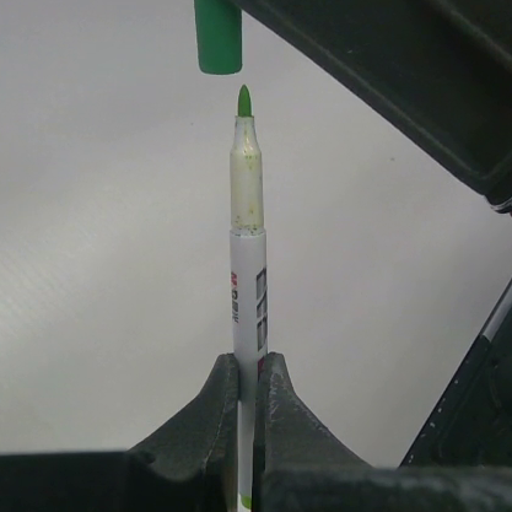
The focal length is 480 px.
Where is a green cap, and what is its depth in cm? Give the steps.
Pixel: (217, 16)
Endpoints: (197, 31), (241, 27)
Size in the image = √((241 - 197)² + (31 - 27)²) = 44 px
True size ≈ 1.0 cm
Depth = focal length × true size / size in the image = 480 × 1.0 / 44 = 10.9 cm
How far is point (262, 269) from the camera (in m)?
0.13
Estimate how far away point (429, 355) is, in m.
0.40
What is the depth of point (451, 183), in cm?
49.6
